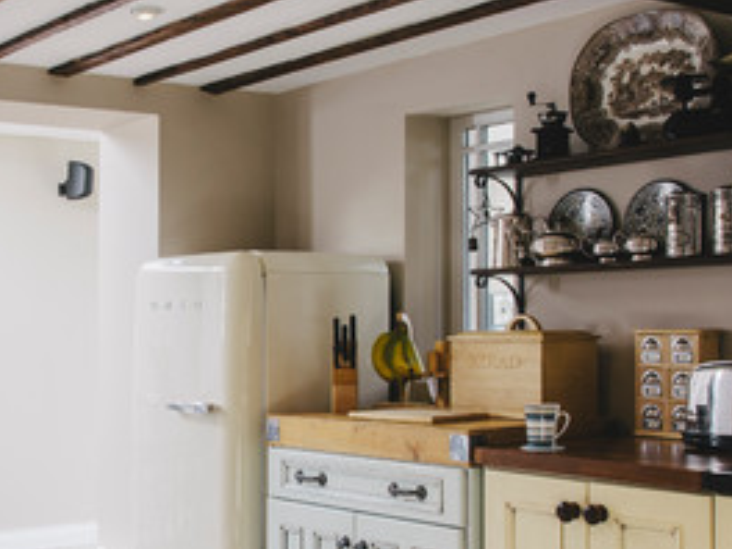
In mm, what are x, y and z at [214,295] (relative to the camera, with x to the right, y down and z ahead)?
(-510, 70, 4107)

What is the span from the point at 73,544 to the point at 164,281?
3.36 metres

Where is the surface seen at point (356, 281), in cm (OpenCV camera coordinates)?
(-4, 2, 439)

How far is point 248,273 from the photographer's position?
4.06 meters

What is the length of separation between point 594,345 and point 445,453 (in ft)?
2.47

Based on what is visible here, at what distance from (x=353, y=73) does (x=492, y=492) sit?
81.3 inches

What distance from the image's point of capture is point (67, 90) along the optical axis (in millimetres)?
4748

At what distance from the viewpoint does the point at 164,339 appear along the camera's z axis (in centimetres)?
429

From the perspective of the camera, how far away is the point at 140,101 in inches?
193

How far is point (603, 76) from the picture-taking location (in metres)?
3.96

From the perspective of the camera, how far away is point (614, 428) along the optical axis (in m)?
3.93

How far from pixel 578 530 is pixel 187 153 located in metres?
2.52

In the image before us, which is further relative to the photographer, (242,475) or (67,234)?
(67,234)

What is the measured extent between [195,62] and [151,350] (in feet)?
3.67

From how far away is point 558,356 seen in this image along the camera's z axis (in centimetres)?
379

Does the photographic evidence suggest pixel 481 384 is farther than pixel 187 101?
No

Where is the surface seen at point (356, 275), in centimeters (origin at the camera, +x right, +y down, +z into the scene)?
(-4, 1, 439)

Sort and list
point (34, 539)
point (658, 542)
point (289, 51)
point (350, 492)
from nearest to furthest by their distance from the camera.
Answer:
point (658, 542) → point (350, 492) → point (289, 51) → point (34, 539)

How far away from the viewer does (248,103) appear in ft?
17.0

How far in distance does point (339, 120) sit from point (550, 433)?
1946 mm

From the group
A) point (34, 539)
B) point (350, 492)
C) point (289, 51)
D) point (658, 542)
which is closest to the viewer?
point (658, 542)

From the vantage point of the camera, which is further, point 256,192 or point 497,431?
point 256,192

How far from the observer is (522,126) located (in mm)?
4231
